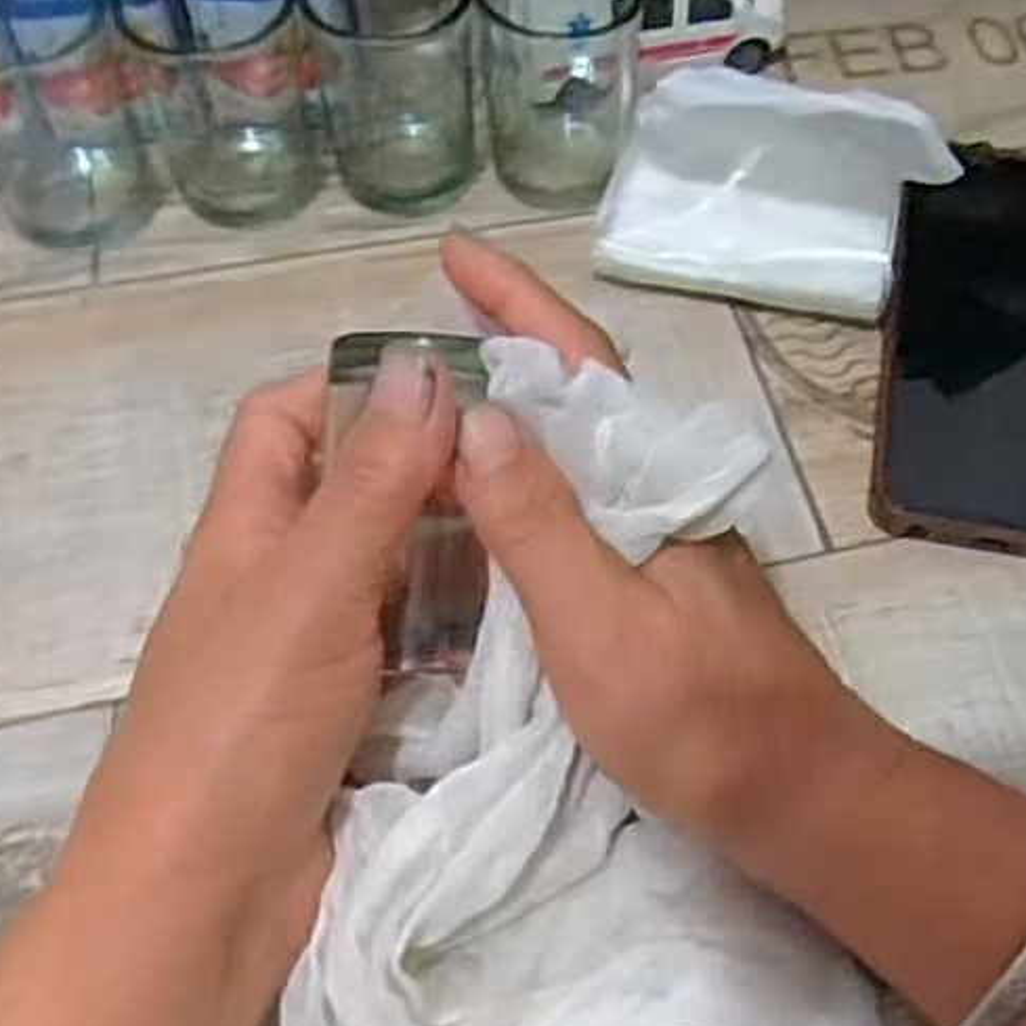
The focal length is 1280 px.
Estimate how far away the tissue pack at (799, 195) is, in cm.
41.0
